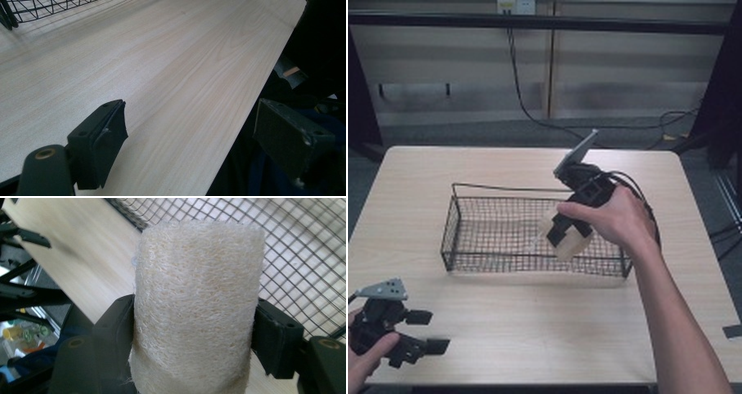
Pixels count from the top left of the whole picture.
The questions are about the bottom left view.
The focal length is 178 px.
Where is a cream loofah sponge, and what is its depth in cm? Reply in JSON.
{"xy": [198, 304], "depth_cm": 6.7}
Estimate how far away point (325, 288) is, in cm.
20.1
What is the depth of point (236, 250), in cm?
6.4
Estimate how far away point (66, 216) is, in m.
0.321
